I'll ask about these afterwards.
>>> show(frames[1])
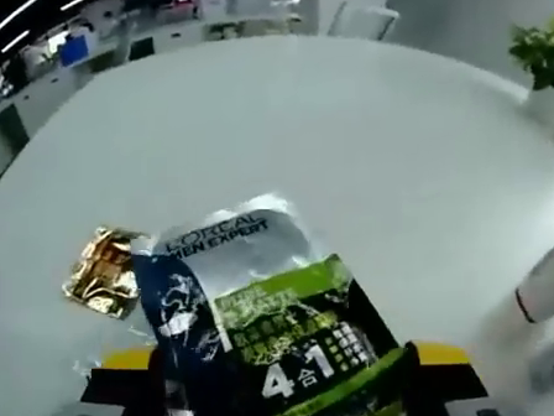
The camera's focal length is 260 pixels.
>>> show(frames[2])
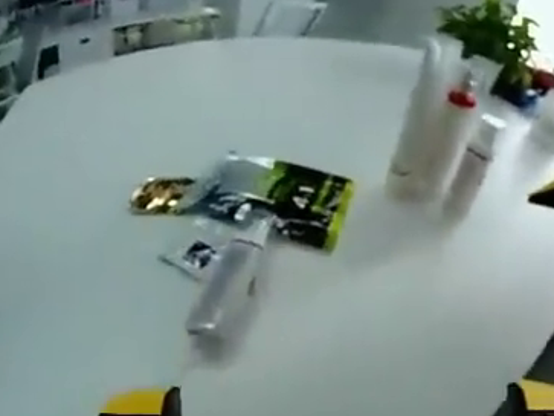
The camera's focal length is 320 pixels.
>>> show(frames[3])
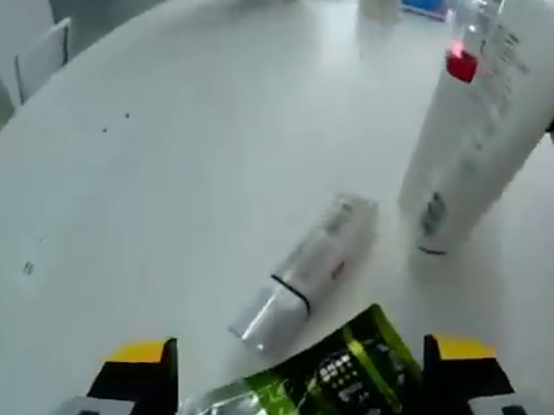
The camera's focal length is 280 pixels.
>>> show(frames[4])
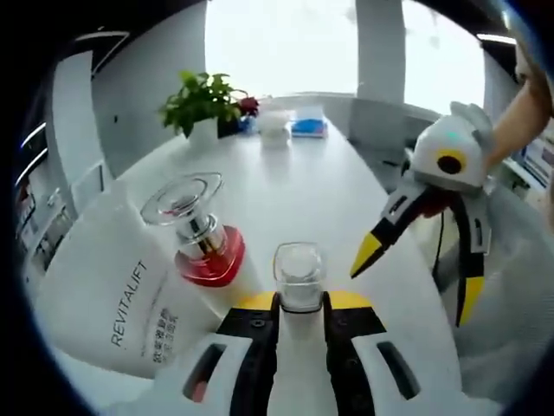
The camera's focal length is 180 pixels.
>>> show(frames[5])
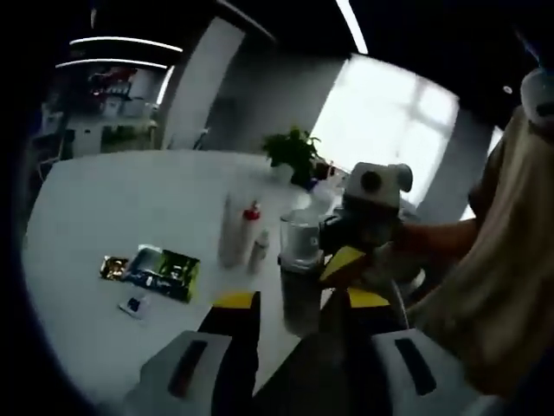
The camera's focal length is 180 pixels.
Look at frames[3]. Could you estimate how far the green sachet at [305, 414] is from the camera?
I'd estimate 130 mm.

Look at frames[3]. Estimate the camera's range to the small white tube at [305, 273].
Its depth is about 158 mm.

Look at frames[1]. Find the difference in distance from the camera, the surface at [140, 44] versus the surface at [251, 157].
Around 1348 mm deeper.

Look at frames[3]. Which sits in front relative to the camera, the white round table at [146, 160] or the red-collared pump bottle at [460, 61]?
The red-collared pump bottle is closer to the camera.

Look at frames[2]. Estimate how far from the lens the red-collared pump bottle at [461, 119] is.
Its depth is about 301 mm.

